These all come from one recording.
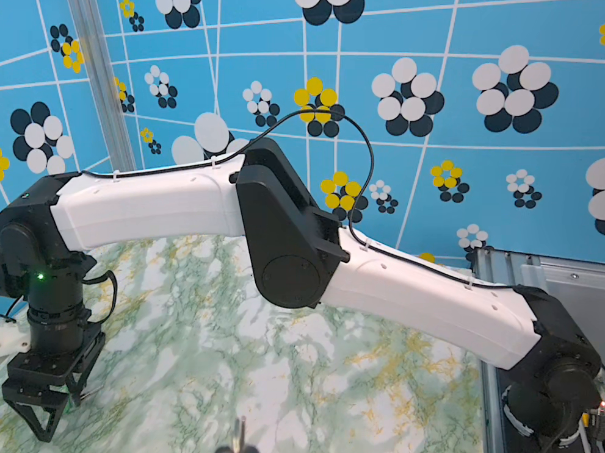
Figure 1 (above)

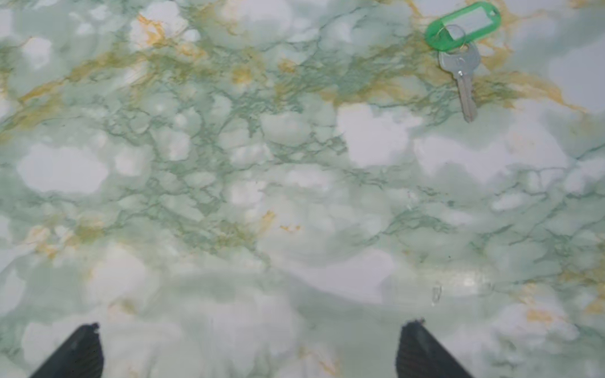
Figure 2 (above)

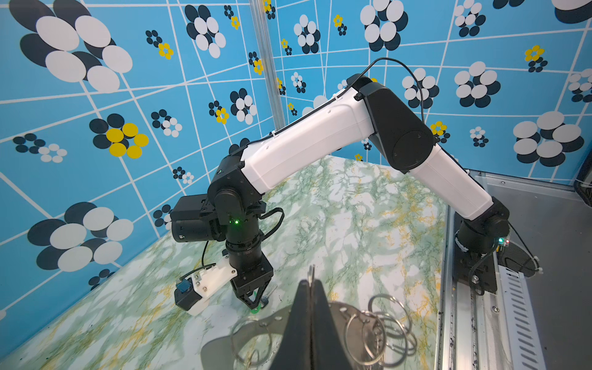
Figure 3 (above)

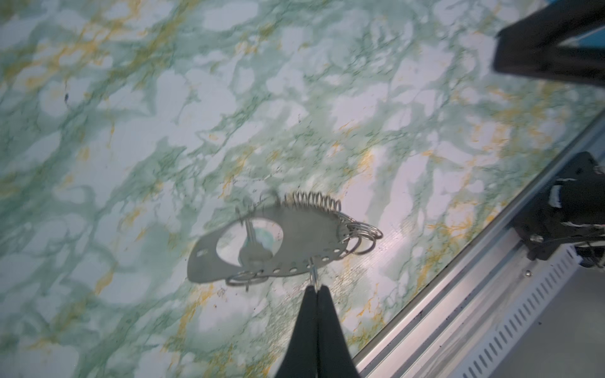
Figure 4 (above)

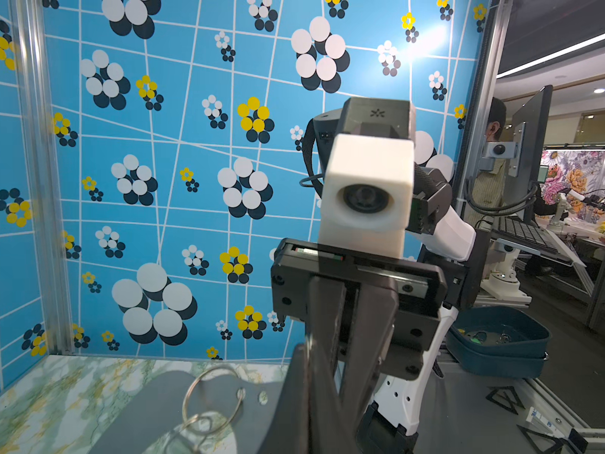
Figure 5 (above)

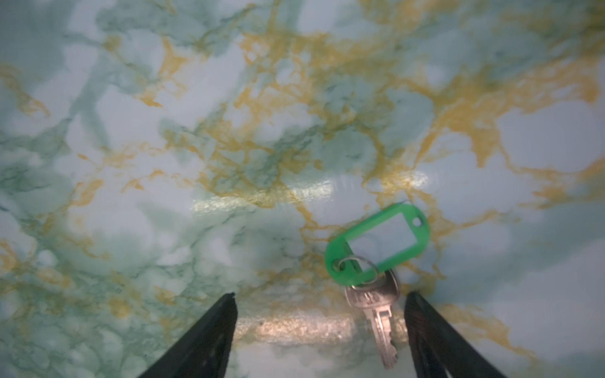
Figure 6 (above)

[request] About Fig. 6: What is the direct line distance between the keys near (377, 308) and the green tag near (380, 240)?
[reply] Somewhere around 33 millimeters.
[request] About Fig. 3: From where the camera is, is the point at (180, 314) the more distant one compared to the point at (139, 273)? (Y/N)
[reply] N
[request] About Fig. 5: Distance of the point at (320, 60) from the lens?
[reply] Its depth is about 577 millimeters.
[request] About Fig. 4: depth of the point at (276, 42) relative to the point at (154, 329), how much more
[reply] The gap is 78 millimeters.
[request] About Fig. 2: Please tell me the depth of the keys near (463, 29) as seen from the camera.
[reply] Close to 260 millimeters.
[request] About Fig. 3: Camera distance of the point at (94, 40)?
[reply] 450 millimeters or so.
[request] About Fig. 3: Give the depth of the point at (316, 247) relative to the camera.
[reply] Estimated at 521 millimeters.
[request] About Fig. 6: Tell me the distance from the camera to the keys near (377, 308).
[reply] It's 101 millimeters away.
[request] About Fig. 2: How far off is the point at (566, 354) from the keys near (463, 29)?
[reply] Around 186 millimeters.
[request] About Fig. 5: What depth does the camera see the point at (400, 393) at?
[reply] Looks like 487 millimeters.
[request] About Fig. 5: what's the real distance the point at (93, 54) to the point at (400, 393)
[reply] Straight line: 931 millimeters.
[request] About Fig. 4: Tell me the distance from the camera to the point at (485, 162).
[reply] I'd estimate 337 millimeters.
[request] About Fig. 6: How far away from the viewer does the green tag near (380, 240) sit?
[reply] Approximately 93 millimeters.
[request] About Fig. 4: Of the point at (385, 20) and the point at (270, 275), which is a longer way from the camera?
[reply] The point at (385, 20) is further.
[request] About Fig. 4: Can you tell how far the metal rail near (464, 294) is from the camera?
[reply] The camera is 297 millimeters from the metal rail near (464, 294).
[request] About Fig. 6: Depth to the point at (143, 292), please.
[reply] 123 millimeters or so.
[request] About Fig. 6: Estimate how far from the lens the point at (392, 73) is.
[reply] About 85 millimeters.
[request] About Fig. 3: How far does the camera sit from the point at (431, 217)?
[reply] 553 millimeters or so.
